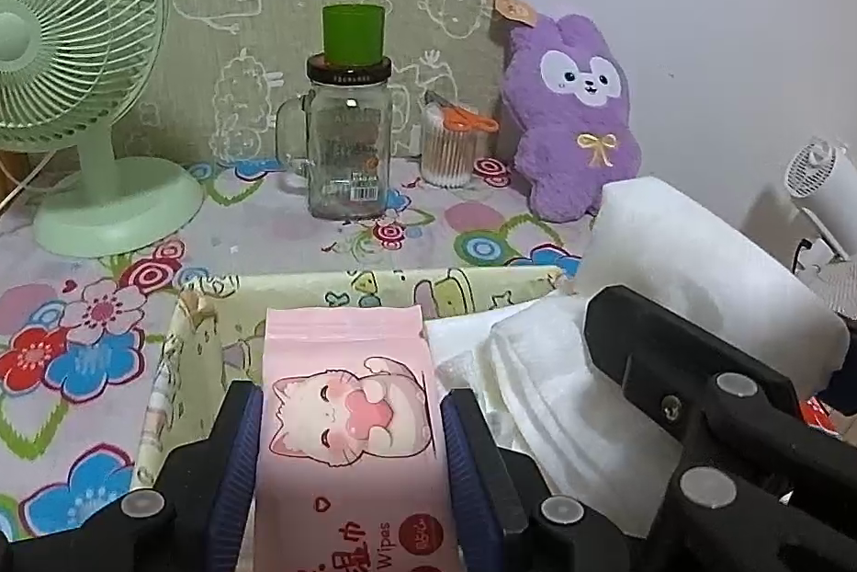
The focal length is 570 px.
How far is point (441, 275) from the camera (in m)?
0.28
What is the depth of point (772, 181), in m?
0.68
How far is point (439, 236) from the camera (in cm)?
49.2
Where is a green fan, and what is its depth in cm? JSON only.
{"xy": [32, 7], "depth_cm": 30.5}
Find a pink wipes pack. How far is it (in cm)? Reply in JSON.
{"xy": [354, 521], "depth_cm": 10.0}
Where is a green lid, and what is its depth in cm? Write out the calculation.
Location: (349, 28)
Endpoints: (323, 35), (383, 35)
Span in pixels = 383 − 323 = 60 px
Actual span ≈ 4.9 cm
Depth = focal length × actual span / span in pixels = 570 × 4.9 / 60 = 46.5 cm
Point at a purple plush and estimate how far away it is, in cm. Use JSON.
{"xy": [563, 90], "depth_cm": 49.8}
